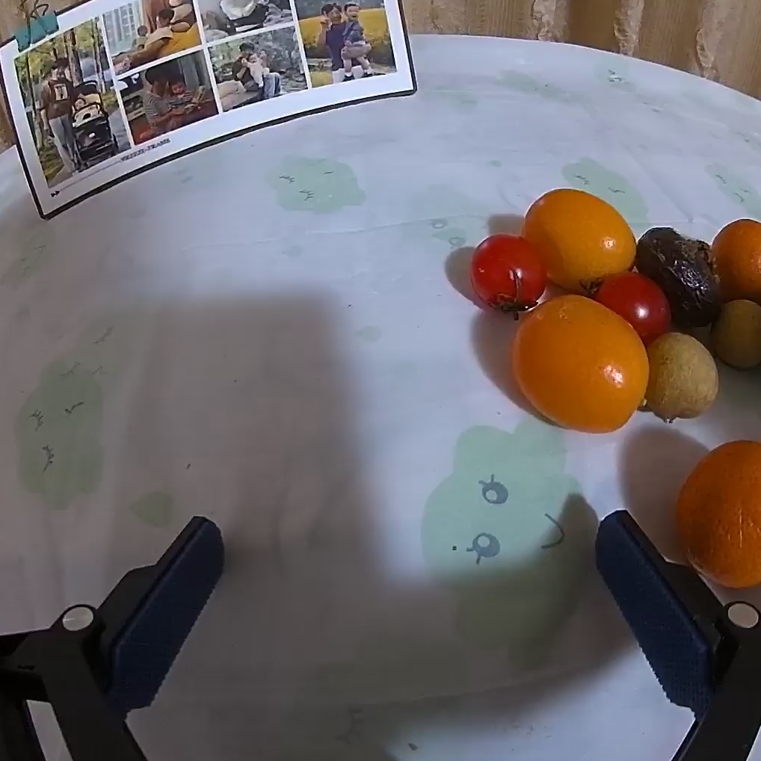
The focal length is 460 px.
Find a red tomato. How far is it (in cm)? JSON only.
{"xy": [506, 267], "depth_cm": 14.4}
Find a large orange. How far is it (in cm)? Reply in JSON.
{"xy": [581, 362], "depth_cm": 11.1}
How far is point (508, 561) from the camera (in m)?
0.107
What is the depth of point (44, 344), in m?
0.157
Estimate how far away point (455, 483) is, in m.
0.120
